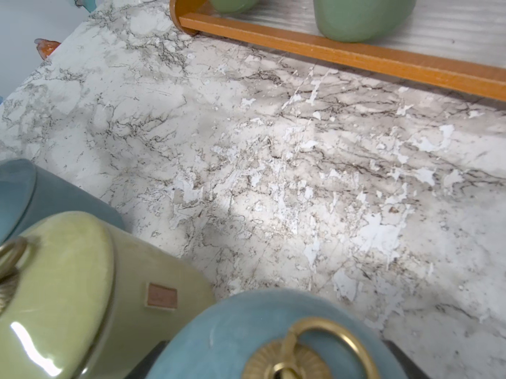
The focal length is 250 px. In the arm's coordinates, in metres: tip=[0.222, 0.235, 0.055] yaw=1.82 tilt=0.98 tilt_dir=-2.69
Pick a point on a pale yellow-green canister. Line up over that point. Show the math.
Pale yellow-green canister: at (73, 300)
Spot straight below the gripper: (270, 357)
Gap right in the image ≈ -0.059 m
Gap up in the image ≈ 0.015 m
Image right, in the arm's axes = (cos(yaw), sin(yaw)) = (cos(1.82), sin(1.82)) = (-0.247, 0.969)
Image up, in the arm's axes = (-sin(yaw), cos(yaw)) = (-0.969, -0.247)
Move = gap right × image right + gap up × image up = -0.059 × (-0.247, 0.969) + 0.015 × (-0.969, -0.247) = (0.000, -0.061) m
Goal = tip + move = (0.222, 0.235) + (0.000, -0.061) = (0.222, 0.174) m
Length of the move = √(0.000² + (-0.061)²) = 0.061 m
Lined up to begin with (within 0.02 m)? 0.061 ≥ 0.02, so no
